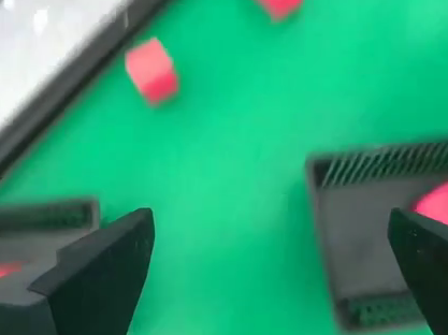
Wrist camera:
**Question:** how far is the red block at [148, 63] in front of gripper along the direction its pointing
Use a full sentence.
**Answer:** The forward distance from the fingertips along the gripper's axis to the red block at [148, 63] is 191 mm.

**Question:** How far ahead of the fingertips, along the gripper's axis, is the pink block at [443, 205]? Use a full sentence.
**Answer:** The along-axis distance from the fingertips to the pink block at [443, 205] works out to 134 mm.

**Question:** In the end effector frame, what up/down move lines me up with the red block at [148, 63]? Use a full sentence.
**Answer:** For the arm to point straight at the red block at [148, 63], its up/down shift in the gripper's own frame is 39 mm up.

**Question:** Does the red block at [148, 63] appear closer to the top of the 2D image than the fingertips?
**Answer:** Yes.

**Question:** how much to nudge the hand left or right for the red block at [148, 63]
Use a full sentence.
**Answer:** The left-right offset of the red block at [148, 63] with respect to the end effector is 83 mm left.

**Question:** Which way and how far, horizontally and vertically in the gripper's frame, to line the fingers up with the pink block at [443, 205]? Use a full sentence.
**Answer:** The alignment correction needed for the pink block at [443, 205] in the end effector's frame is 140 mm right and 58 mm down.

